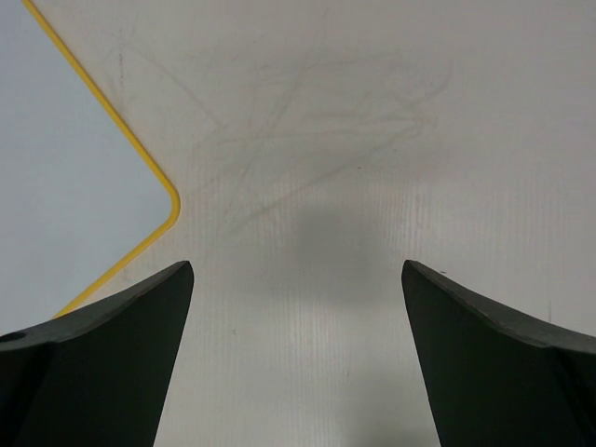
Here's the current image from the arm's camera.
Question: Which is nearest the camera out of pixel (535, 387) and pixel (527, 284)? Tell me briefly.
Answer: The closer one is pixel (535, 387).

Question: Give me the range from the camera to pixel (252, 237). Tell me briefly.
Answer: Around 0.316 meters.

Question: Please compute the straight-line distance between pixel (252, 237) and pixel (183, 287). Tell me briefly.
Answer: Around 0.178 meters.

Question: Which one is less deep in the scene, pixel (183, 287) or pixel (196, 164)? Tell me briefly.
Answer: pixel (183, 287)

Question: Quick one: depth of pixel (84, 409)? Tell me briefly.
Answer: It's roughly 0.077 meters from the lens.

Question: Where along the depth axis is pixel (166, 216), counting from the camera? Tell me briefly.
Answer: Estimated at 0.322 meters.

